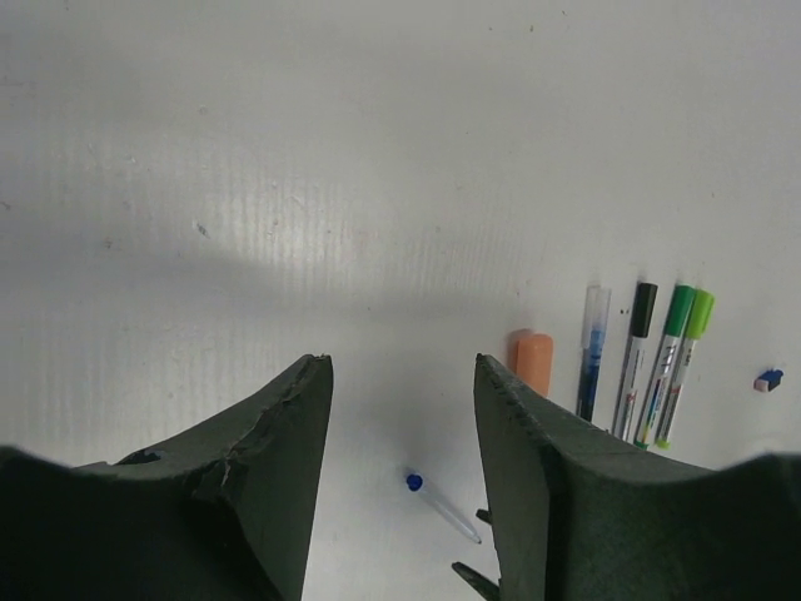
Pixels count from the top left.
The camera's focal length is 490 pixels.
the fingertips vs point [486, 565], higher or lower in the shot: higher
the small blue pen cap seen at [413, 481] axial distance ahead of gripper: 2.5 centimetres
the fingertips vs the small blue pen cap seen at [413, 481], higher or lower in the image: higher
